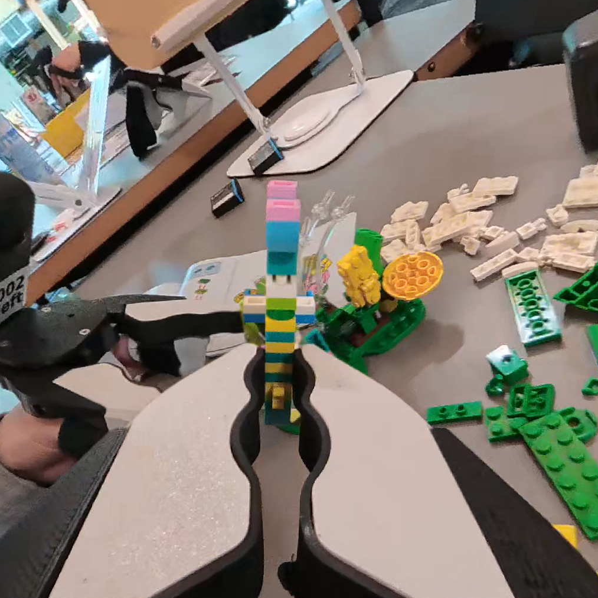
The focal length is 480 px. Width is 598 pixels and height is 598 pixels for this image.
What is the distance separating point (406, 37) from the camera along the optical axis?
68.2 centimetres

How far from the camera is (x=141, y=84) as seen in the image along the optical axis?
33.03 inches

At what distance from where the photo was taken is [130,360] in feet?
1.016

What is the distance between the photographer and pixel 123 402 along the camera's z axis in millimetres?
221

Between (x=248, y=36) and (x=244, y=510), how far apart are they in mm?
2536

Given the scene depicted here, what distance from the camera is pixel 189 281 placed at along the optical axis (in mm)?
443

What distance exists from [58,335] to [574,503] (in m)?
0.263

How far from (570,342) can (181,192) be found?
0.670 m

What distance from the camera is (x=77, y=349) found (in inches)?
10.18

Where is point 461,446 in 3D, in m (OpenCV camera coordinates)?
(0.031, 0.029, 0.088)

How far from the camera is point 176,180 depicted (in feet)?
2.513

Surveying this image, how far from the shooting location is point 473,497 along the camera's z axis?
76mm

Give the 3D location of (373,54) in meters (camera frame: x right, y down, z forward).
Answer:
(0.098, -0.314, 0.709)

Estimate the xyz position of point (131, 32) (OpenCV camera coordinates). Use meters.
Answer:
(-0.189, -0.288, 0.590)

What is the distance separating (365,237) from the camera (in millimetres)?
262
